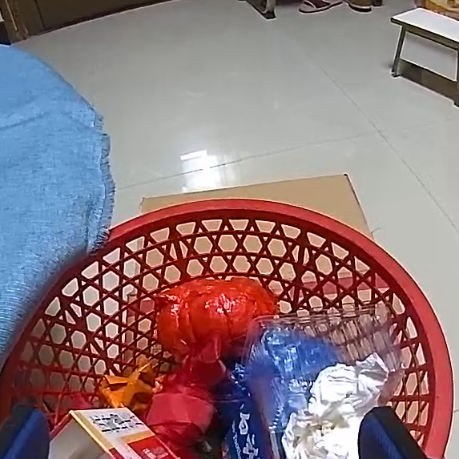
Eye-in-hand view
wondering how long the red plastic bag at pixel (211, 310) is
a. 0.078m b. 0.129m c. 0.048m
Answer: a
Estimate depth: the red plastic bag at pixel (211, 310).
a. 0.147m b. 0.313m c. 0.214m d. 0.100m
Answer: b
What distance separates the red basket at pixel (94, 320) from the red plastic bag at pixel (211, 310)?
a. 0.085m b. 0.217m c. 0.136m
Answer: a
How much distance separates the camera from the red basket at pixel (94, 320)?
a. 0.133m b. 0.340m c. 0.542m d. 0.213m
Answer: b
